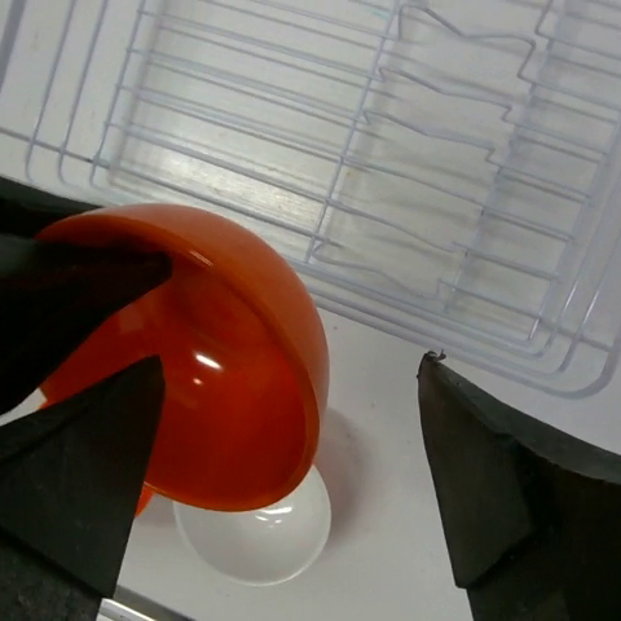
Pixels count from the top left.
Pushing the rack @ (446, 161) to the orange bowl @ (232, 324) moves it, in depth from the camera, closer
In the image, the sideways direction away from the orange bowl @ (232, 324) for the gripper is right.
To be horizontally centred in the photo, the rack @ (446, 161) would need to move left.
